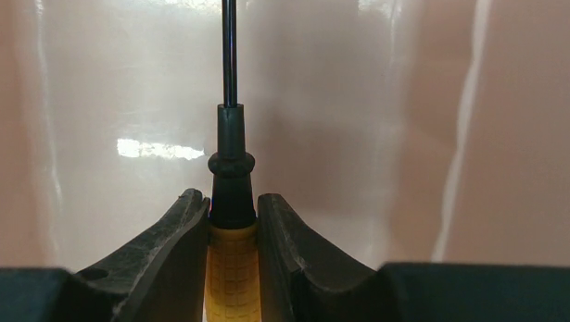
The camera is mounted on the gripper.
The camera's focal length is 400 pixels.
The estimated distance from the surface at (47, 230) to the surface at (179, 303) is 13 cm.
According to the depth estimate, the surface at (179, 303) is 9 cm from the camera.
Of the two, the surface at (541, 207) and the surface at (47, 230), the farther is the surface at (47, 230).
